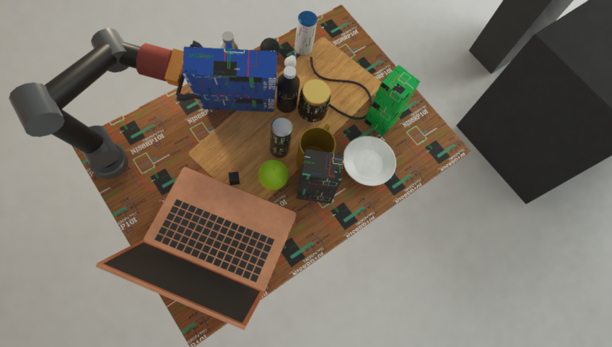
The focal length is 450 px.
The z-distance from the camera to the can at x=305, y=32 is 48.2 inches.
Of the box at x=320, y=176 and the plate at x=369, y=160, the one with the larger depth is the plate.
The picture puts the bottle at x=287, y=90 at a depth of 44.9 inches.
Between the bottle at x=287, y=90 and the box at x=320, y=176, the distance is 10.6 inches.
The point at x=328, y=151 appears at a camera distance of 46.4 inches.
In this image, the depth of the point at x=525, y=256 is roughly 75.9 inches.
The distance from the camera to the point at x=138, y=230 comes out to 42.6 inches.
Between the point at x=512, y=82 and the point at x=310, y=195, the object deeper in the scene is the point at x=512, y=82.
